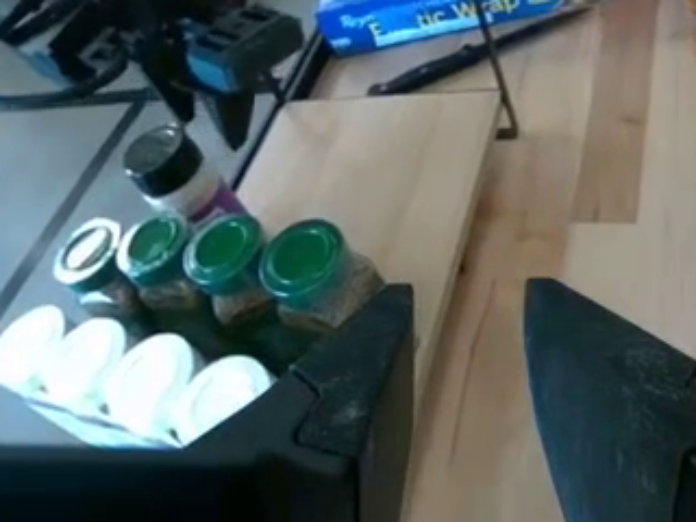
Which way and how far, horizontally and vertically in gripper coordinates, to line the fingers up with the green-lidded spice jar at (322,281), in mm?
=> Left: 46 mm and down: 96 mm
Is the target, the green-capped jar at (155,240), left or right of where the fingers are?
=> Left
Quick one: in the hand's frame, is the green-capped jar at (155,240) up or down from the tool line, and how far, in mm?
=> Down: 101 mm
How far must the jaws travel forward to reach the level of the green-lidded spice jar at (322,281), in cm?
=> 19.3 cm
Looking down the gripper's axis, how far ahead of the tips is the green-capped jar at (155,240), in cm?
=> 25.0 cm
